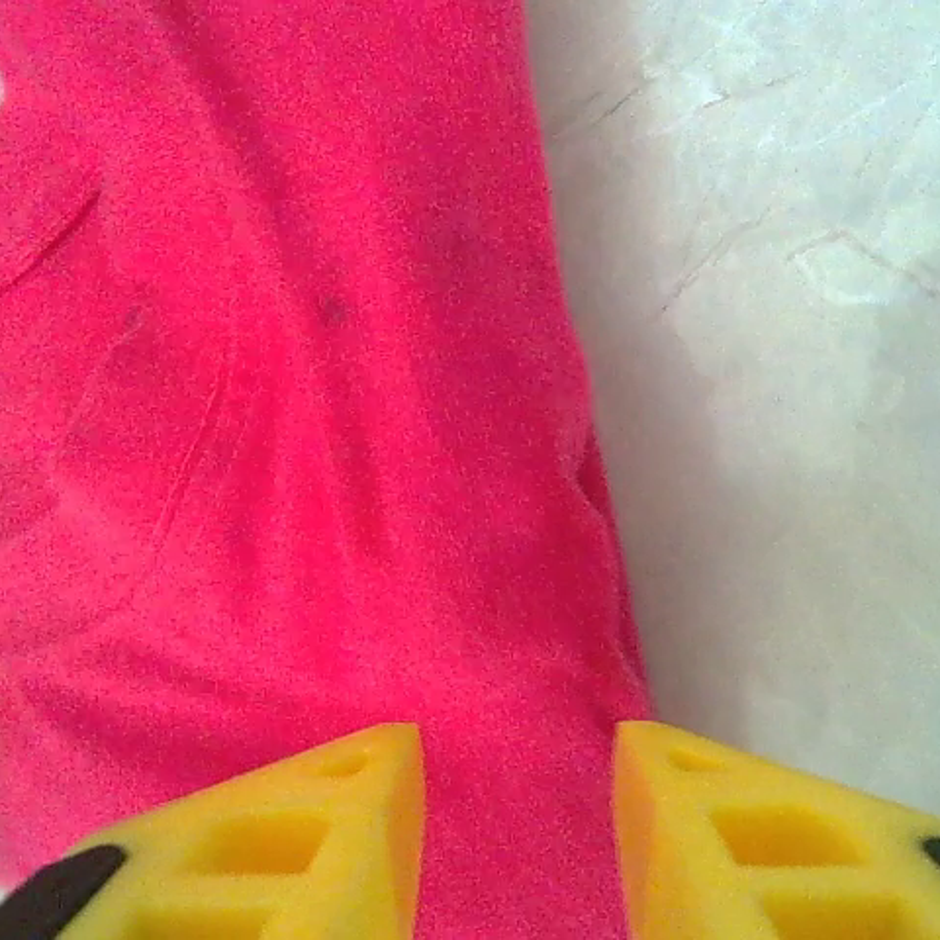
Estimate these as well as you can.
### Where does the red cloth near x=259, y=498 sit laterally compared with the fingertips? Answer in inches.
Close to 1.9in left.

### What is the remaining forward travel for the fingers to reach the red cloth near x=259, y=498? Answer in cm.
It's 5.9cm.

